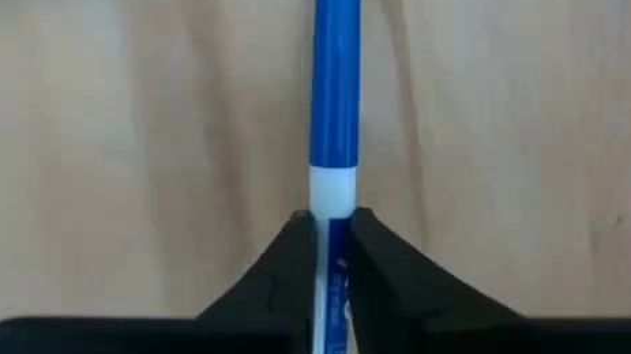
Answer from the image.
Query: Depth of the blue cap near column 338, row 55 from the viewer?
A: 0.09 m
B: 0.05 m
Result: A: 0.09 m
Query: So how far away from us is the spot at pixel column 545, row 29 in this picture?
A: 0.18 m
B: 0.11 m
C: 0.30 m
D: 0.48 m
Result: B: 0.11 m
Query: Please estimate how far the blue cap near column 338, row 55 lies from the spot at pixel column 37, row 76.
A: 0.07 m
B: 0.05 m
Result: A: 0.07 m
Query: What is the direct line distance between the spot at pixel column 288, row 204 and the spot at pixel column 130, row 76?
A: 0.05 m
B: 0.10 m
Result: A: 0.05 m
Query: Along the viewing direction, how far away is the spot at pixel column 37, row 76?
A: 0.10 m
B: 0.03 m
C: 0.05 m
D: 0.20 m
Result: A: 0.10 m
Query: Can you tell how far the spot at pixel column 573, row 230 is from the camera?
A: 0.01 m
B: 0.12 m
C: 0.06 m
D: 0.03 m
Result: B: 0.12 m
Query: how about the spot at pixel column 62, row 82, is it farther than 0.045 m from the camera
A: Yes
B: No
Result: A: Yes
